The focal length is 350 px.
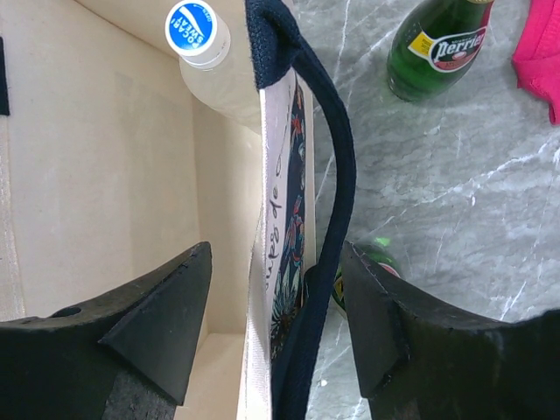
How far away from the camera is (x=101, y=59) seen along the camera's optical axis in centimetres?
23.8

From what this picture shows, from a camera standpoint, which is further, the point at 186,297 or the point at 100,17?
the point at 100,17

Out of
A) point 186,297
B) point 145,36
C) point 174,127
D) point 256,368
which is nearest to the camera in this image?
point 186,297

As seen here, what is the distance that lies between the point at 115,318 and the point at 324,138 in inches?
13.14

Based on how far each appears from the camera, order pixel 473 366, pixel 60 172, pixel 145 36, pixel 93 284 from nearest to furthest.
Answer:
pixel 473 366 < pixel 60 172 < pixel 93 284 < pixel 145 36

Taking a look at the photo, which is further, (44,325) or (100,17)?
(100,17)

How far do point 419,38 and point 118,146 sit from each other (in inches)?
9.27

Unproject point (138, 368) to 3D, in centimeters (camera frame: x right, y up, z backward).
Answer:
(-3.4, -3.7, -7.8)

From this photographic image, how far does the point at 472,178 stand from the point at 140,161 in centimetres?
32.5

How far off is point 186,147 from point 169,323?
12.05 inches

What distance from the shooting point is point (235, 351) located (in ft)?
1.20

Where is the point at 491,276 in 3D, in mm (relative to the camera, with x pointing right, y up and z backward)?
(217, -72, -362)

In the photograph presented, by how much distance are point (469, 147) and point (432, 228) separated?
0.304ft

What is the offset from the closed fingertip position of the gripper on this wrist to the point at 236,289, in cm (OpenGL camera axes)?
(-5.4, -7.7, -25.8)

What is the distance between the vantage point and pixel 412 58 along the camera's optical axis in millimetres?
266

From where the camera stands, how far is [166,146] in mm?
331

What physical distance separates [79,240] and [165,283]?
16.1 centimetres

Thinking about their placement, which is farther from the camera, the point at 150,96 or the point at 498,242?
the point at 498,242

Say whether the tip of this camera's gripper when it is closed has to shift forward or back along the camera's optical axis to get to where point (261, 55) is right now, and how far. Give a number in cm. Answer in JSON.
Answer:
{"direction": "back", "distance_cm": 3.0}

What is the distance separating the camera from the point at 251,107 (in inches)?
9.91

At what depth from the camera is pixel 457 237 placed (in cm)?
36.4

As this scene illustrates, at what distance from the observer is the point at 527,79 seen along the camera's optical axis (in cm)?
32.7

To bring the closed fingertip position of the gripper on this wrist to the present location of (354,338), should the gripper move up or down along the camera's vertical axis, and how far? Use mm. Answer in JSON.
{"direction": "down", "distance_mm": 26}

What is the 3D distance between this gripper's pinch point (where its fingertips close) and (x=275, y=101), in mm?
62

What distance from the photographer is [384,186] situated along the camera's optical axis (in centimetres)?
37.3

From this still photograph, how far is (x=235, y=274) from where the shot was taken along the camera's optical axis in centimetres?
40.6

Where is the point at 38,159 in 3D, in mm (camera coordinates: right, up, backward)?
(-140, 27, -192)
